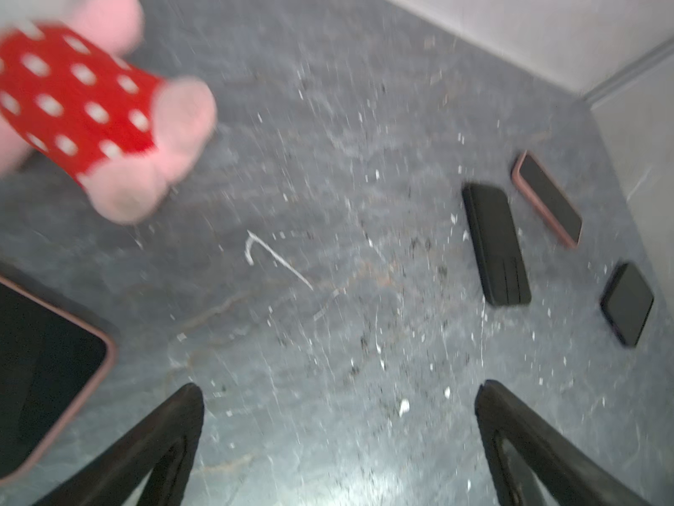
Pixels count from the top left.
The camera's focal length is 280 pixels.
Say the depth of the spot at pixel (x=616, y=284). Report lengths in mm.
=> 450 millimetres
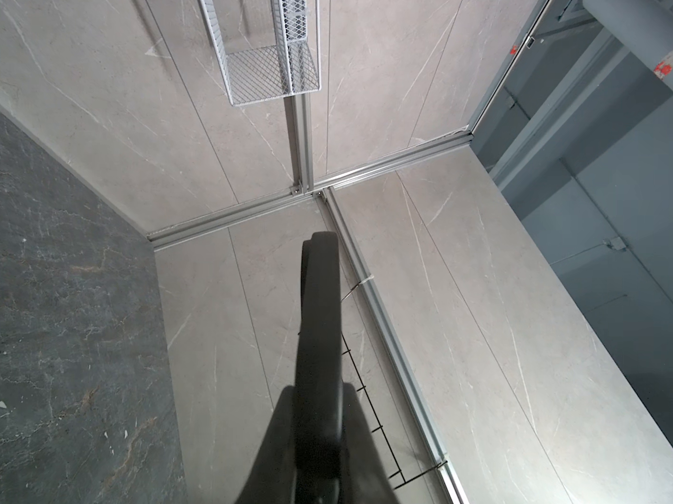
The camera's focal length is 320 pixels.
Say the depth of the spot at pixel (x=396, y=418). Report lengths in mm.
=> 697 millimetres
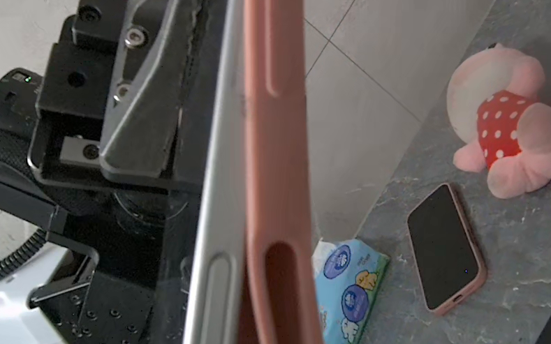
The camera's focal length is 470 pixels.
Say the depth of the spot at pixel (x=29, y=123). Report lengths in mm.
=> 236 millimetres
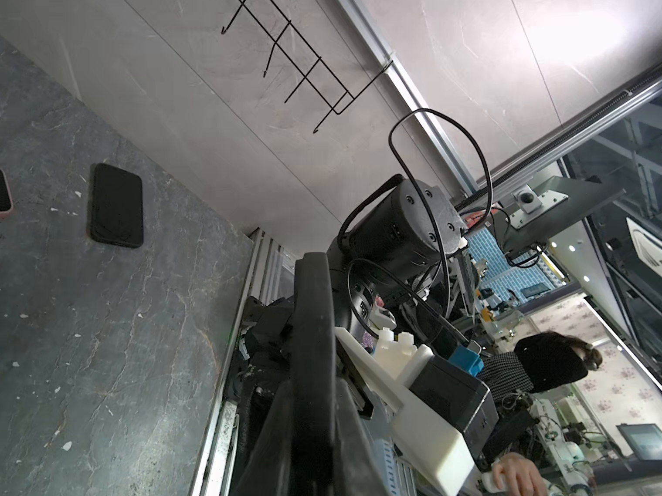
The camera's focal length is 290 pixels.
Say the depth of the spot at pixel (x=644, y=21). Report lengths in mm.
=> 539 millimetres
